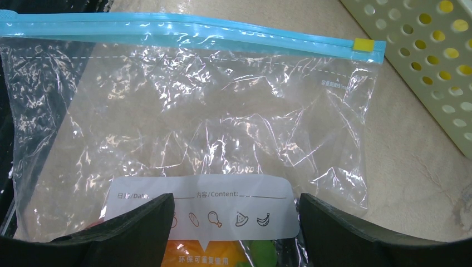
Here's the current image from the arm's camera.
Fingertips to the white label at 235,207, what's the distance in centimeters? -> 0.7 cm
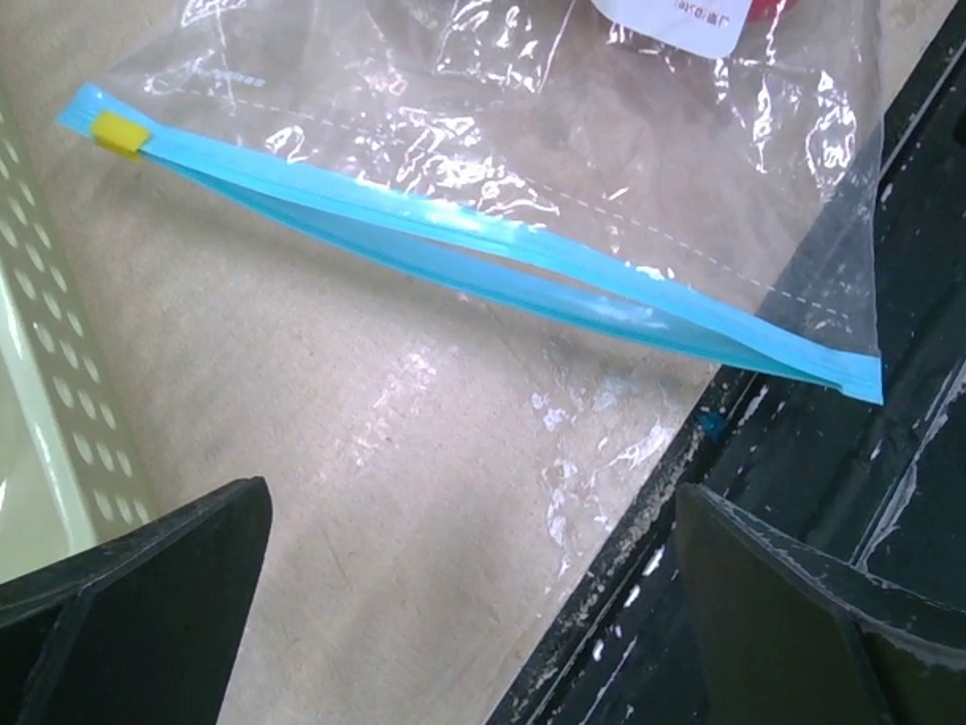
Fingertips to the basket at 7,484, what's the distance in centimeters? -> 15.4 cm
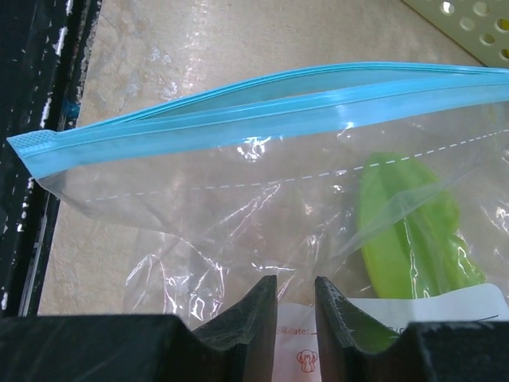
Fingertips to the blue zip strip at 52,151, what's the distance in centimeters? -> 10.1 cm
